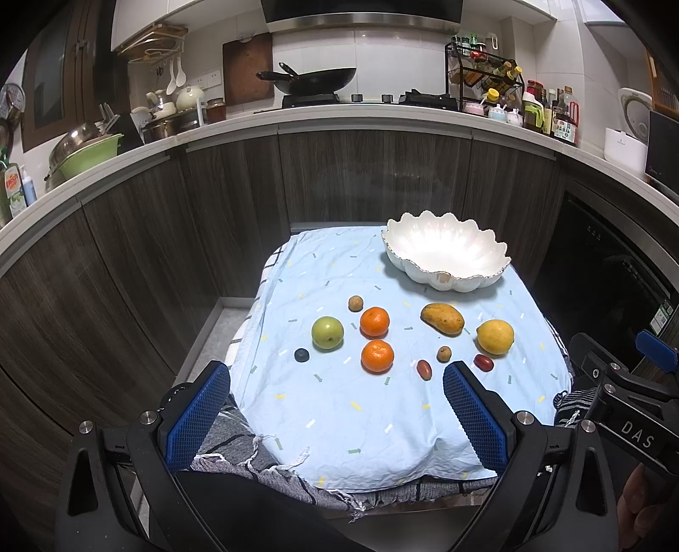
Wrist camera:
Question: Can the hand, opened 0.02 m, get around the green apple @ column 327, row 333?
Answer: No

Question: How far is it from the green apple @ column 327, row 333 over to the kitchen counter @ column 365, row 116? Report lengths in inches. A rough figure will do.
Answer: About 24 in apart.

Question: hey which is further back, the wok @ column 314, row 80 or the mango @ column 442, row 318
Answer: Farther: the wok

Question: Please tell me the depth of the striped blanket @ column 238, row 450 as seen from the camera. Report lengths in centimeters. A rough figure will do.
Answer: The camera is 22 cm from the striped blanket @ column 238, row 450.

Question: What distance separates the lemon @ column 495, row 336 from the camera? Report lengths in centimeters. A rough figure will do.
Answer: Around 33 cm.

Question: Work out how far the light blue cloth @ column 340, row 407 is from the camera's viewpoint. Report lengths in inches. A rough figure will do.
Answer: Approximately 12 in.

